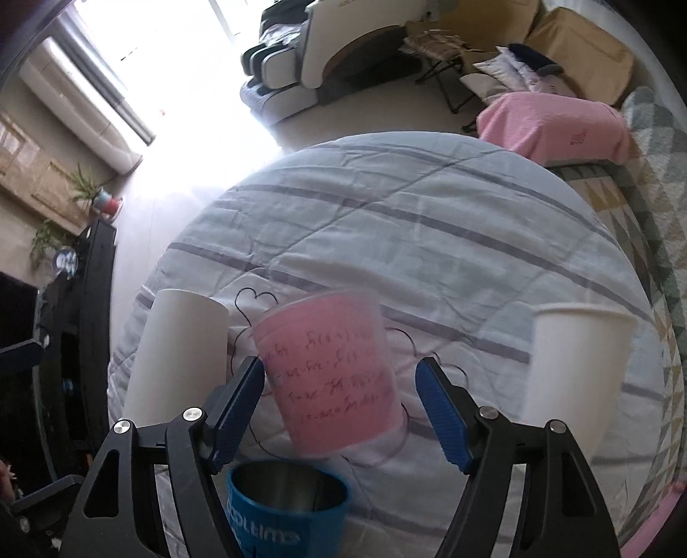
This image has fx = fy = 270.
The range from the camera to the white cup at (180, 347) is 12 centimetres.
Side to side, the width of the pink translucent cup at (332, 373) is about 6 centimetres.
Comparing the pink translucent cup at (332, 373) with the round striped table at (429, 223), the object at greater depth is the round striped table.
